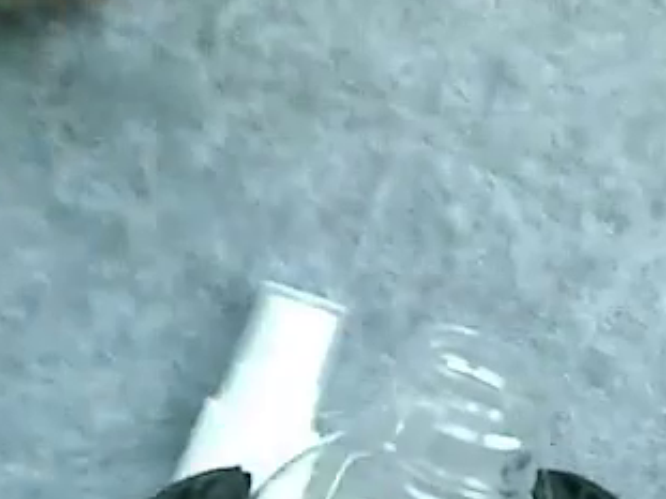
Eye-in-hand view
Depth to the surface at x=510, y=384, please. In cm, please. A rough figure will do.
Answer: ~20cm
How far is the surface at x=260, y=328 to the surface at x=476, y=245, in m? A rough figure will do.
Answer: ~0.05m
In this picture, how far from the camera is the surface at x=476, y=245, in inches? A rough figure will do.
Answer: ~8in
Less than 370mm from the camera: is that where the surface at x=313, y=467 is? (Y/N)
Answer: Y
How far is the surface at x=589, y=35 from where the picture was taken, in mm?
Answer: ~205mm
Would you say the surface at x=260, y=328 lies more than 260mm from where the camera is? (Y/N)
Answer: N
